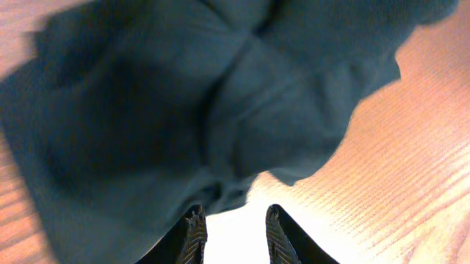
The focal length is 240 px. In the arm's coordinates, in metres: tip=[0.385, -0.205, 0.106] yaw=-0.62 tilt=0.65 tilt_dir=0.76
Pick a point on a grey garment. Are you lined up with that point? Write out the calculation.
Grey garment: pixel (178, 95)
Where the gripper would land, going straight down: (217, 195)
Gap right in the picture ≈ -0.035 m
Gap up in the picture ≈ 0.083 m
Picture right, in the arm's axes = (cos(yaw), sin(yaw)) = (cos(-0.62), sin(-0.62)) = (0.814, -0.581)
Picture up, in the arm's axes = (-sin(yaw), cos(yaw)) = (0.581, 0.814)
Move = gap right × picture right + gap up × picture up = -0.035 × (0.814, -0.581) + 0.083 × (0.581, 0.814) = (0.020, 0.088) m
New position = tip + move = (0.385, -0.205) + (0.020, 0.088) = (0.405, -0.117) m
Distance to move = √(0.020² + 0.088²) = 0.090 m
Lined up (within 0.02 m)? 0.090 ≥ 0.02, so no
